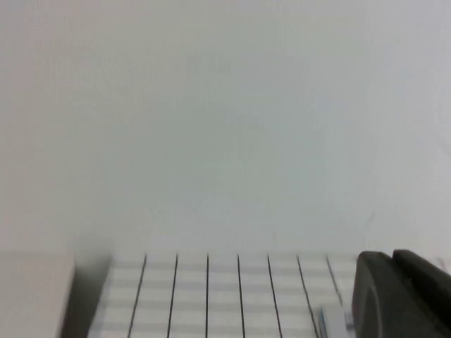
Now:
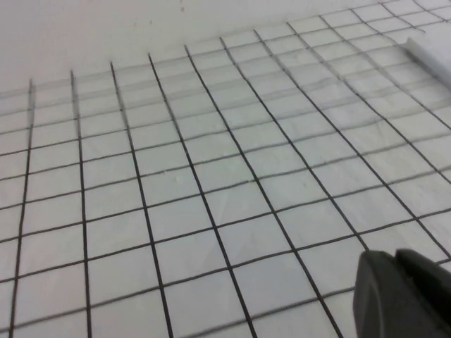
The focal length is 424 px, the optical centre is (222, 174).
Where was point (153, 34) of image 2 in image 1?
[244, 247]
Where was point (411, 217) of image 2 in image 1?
out of view
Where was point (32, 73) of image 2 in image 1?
[146, 256]
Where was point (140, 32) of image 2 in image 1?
[234, 245]
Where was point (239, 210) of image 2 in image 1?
out of view
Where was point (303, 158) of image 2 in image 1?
out of view
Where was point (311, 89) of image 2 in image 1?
out of view
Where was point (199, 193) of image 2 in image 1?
out of view
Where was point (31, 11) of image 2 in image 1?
[161, 222]
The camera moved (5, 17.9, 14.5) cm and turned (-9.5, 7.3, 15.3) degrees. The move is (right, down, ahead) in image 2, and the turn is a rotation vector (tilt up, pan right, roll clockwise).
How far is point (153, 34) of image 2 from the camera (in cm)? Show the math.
Same point in image 1: (244, 247)
Lens distortion: small
Without the rotation = (244, 247) rotated by (9.5, -7.3, -15.3) degrees = (199, 176)
Shift in y = 176 − 34 = 142 px
Pixels from centre = 176 − 174 = 2 px
Depth = (focal length × move down − pixels from centre × move ahead) ÷ shift = (424 × 17.9 − 2 × 14.5) ÷ 142 = (7589.6 − 29) ÷ 142 = 7560.6 ÷ 142 = 53.2 cm
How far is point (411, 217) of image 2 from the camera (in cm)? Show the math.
Same point in image 1: out of view, so can't triangulate
Estimated depth ≈ 33.2 cm
